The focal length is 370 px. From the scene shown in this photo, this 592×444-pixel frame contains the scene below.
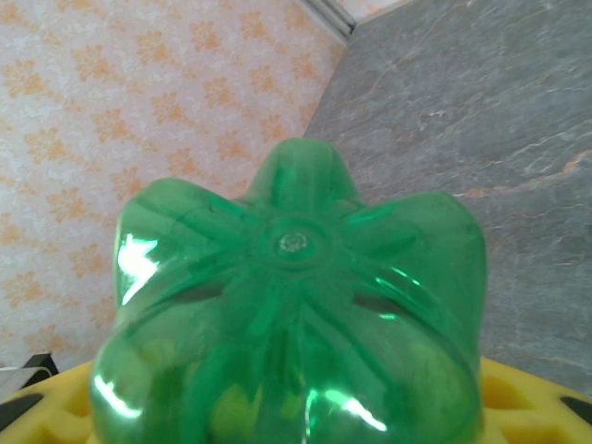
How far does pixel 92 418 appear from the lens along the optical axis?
58mm

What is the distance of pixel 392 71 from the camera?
1.717 feet

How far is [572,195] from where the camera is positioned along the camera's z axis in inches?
10.65

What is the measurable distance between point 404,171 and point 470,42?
0.565 ft

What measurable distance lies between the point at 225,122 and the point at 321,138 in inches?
7.29

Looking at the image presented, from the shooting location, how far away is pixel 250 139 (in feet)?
2.27

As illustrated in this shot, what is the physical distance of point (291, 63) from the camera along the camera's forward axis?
2.323 ft

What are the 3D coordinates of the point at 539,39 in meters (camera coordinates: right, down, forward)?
(0.237, -0.178, 0.350)

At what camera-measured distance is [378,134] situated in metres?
0.49

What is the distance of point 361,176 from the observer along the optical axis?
0.48m

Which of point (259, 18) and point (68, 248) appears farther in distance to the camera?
point (259, 18)

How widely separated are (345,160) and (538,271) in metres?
0.31

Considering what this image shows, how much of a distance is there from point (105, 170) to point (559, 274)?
0.60m

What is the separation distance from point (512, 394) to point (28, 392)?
0.09 metres

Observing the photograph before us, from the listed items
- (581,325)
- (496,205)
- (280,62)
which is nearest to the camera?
(581,325)

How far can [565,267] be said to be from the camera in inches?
10.08

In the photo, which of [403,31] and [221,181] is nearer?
[403,31]

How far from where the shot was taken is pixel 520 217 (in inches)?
11.62

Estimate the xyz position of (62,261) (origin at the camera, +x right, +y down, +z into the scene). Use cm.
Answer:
(-36.5, 6.2, 56.9)

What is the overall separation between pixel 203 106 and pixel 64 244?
0.32m

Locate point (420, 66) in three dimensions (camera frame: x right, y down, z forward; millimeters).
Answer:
(164, -207, 479)

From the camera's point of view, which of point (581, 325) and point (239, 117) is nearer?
point (581, 325)

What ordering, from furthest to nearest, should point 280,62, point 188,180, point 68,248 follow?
point 280,62, point 188,180, point 68,248
